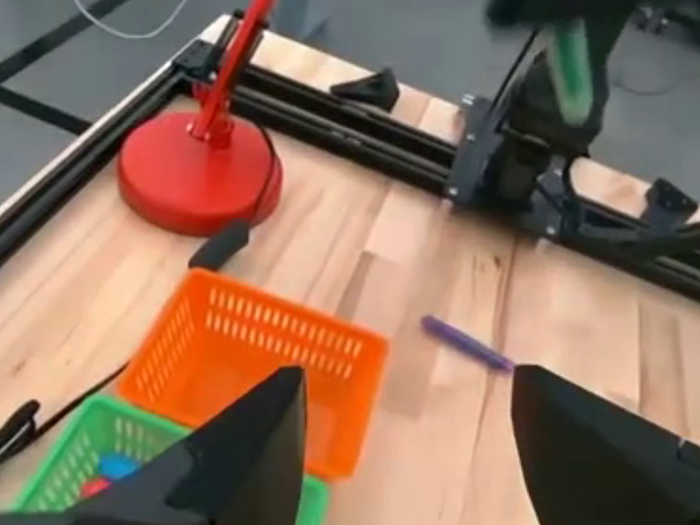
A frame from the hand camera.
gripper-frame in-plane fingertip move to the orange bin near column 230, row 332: left: 4.3 inches, down: 5.2 inches
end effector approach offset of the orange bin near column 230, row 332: 12.9 inches
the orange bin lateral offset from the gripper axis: left: 4.3 inches
